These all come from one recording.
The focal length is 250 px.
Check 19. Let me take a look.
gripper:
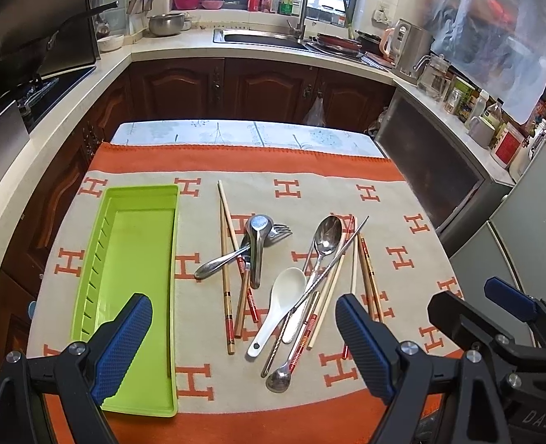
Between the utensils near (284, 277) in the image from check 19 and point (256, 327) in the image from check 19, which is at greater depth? the utensils near (284, 277) in the image from check 19
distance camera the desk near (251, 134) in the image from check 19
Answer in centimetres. 55.0 cm
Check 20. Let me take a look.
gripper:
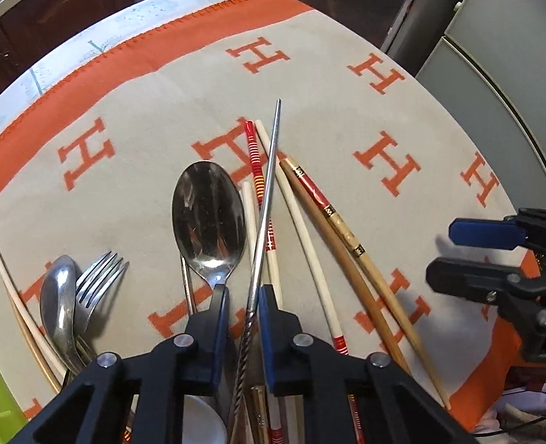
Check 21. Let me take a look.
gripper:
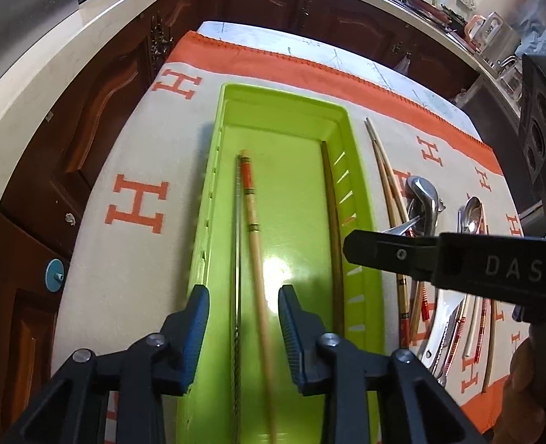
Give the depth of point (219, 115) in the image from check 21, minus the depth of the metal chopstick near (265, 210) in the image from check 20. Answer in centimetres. 2.4 cm
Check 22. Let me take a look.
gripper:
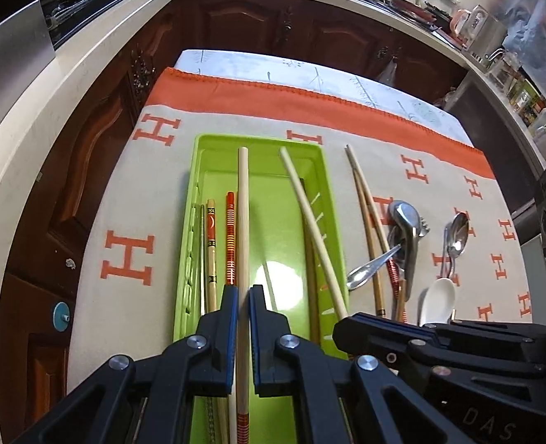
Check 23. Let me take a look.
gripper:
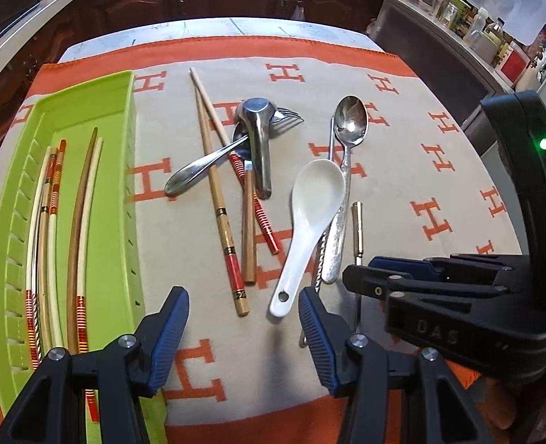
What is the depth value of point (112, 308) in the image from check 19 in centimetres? 25.3 cm
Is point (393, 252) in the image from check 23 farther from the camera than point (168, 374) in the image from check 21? yes
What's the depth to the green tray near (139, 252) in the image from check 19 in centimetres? 31.2 cm
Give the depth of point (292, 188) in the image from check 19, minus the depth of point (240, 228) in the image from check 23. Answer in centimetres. 26.2 cm
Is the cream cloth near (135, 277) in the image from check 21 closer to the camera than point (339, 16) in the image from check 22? yes
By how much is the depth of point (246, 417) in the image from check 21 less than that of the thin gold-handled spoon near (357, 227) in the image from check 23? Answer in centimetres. 7.0 cm
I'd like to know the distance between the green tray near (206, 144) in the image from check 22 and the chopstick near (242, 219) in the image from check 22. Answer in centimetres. 11.0 cm
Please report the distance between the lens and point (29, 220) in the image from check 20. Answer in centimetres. 12.3 cm
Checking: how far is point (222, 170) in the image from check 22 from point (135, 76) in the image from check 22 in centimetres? 30.9 cm
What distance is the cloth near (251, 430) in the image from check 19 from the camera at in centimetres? 20.4 cm
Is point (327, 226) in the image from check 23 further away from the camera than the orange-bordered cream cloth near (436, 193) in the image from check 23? no
